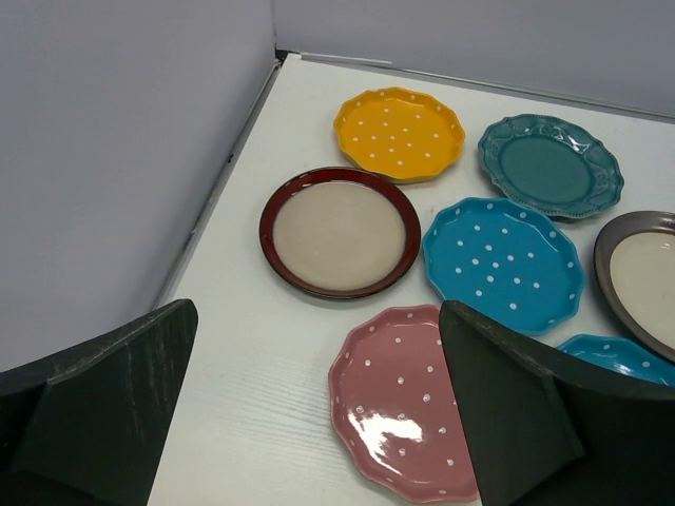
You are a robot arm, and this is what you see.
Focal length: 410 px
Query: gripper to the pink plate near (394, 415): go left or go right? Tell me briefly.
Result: To line up with the pink plate near (394, 415), the gripper must shift right.
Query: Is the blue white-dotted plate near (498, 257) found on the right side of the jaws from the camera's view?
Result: Yes.
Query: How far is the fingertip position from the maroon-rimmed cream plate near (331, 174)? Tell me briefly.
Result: From the fingertips, the distance to the maroon-rimmed cream plate near (331, 174) comes to 44.2 cm.
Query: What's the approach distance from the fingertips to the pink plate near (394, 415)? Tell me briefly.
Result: The approach-axis offset between the TCP and the pink plate near (394, 415) is 6.3 cm.
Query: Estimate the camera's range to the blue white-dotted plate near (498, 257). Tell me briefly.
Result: From the lens, the blue white-dotted plate near (498, 257) is about 51.6 cm away.
